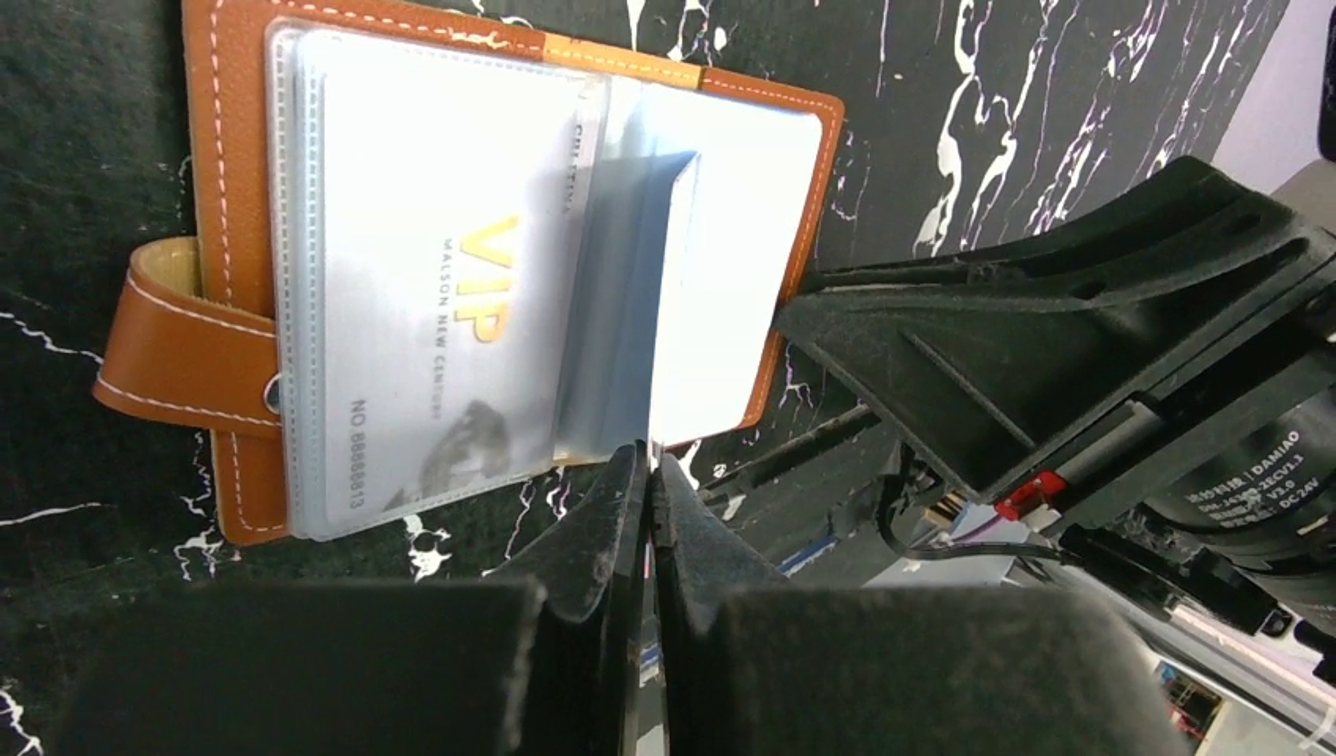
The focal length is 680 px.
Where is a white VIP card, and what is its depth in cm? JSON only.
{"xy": [443, 145], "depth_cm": 12.0}
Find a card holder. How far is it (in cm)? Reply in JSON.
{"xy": [210, 303], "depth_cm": 10.7}
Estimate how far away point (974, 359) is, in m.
0.191
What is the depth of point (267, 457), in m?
0.128
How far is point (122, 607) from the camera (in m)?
0.131
